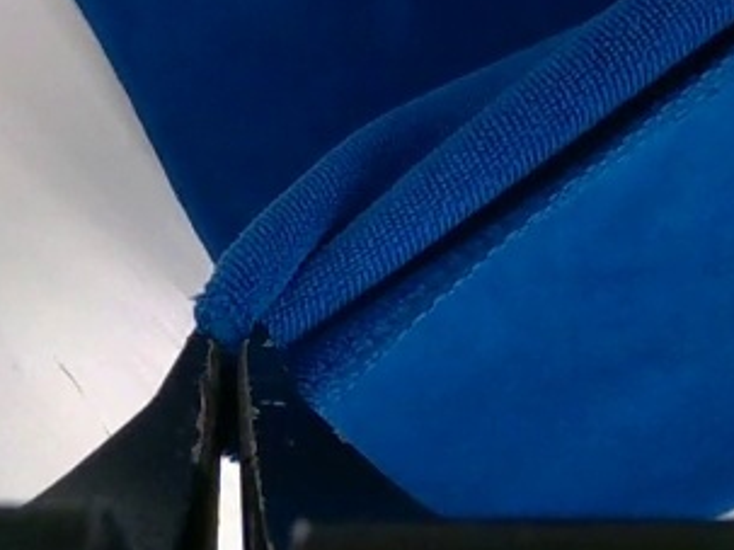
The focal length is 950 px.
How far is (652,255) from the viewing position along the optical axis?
25.6 cm

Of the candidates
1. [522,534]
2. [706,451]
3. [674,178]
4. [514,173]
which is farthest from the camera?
[706,451]

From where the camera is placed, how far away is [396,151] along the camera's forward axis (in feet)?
0.496

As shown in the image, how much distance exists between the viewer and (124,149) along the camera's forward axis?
0.257m

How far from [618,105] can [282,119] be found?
0.134 metres

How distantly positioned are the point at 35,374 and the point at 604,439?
0.169 metres

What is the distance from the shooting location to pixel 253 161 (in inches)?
10.32

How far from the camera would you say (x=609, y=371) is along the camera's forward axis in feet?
0.905

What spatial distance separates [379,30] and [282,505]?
193 millimetres

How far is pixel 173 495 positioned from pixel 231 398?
0.108 feet

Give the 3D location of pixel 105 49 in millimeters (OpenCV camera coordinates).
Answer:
(-71, -61, 247)

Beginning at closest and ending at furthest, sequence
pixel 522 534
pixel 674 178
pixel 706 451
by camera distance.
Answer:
1. pixel 522 534
2. pixel 674 178
3. pixel 706 451

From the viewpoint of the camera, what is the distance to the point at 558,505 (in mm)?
303

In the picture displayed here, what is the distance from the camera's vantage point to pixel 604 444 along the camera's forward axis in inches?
11.53

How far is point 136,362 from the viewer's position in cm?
27.6

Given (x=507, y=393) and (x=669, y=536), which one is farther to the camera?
(x=507, y=393)

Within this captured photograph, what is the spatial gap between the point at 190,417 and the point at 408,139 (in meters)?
0.066

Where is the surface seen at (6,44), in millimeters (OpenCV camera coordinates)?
(-98, -62, 244)

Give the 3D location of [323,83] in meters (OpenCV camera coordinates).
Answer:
(-0.012, -0.052, 0.258)

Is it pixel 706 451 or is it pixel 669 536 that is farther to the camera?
pixel 706 451

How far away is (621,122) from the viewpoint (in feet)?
0.470

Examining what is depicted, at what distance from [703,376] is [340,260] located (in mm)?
182

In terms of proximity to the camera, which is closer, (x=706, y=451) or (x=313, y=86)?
(x=313, y=86)
